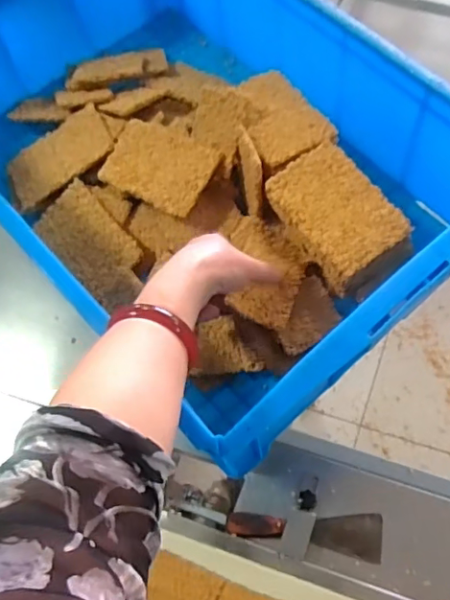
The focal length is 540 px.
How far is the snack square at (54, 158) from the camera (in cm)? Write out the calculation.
Edges: (12, 194), (104, 120)
Real size ≈ 14.6 cm
Apparent size = √((104 − 12)² + (194 − 120)²) = 118 px
Distance = focal length × real size ÷ apparent size = 540 × 14.6 ÷ 118 = 66.8 cm
